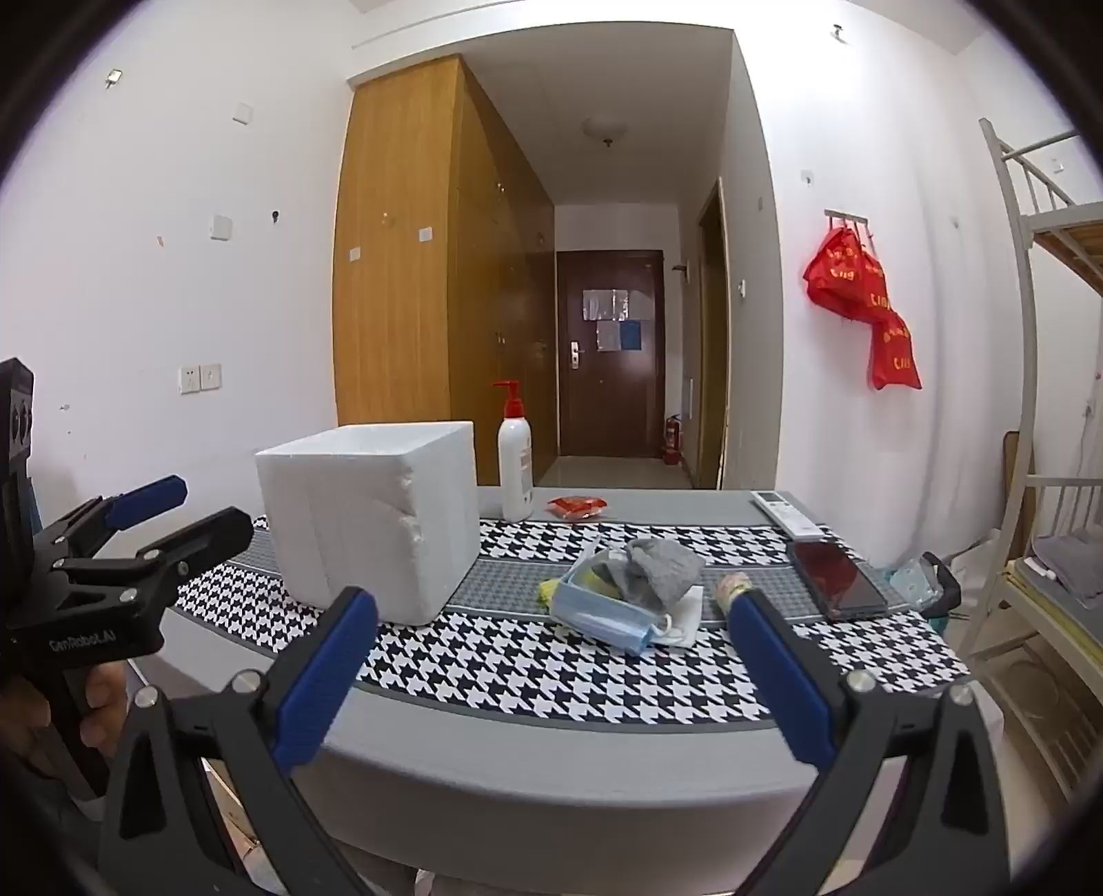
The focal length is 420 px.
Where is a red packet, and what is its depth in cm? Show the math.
Position in the image: (578, 508)
Opposite edges: (549, 510), (604, 507)
Size in pixels = √((604 − 549)² + (510 − 507)²) = 55 px
Real size ≈ 8.3 cm
Distance from the camera = focal length × real size / size in pixels = 420 × 8.3 / 55 = 63.4 cm
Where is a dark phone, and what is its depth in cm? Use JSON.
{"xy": [835, 579], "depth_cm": 36.3}
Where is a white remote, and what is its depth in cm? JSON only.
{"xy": [786, 514], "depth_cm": 53.6}
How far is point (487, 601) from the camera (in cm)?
40.1
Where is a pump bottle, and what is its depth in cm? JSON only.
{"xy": [515, 462], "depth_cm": 58.2}
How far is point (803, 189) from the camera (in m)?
1.091
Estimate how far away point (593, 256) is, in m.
3.702
